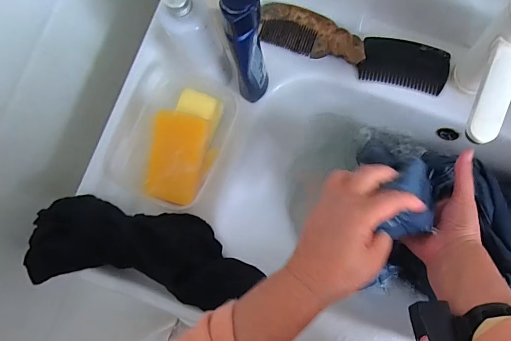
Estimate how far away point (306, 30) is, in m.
0.46
